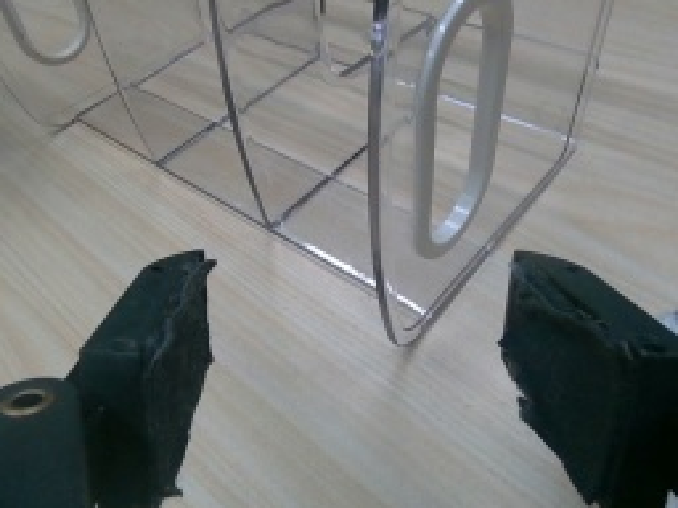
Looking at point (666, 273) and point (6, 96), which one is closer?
point (666, 273)

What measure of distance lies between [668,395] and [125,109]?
1.041ft

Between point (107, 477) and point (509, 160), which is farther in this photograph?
point (509, 160)

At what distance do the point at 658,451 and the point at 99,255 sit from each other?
22.9 centimetres

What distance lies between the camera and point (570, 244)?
0.746 feet

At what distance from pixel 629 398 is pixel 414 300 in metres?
0.146

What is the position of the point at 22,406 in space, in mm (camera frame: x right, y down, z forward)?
(-36, 17, 63)

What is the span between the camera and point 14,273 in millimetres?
245

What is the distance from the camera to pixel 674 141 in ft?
0.853

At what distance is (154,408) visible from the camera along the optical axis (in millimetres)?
70

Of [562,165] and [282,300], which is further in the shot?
[562,165]

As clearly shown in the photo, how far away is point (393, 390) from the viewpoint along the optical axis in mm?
192

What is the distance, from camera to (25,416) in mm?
60

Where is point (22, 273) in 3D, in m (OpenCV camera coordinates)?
(-0.140, 0.009, 0.245)

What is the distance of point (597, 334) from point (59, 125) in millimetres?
323

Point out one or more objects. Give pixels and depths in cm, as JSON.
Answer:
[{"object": "elongated oval handle cutout", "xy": [454, 136], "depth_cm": 27.8}]

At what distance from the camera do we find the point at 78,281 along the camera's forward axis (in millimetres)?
239

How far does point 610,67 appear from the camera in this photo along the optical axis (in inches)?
11.90
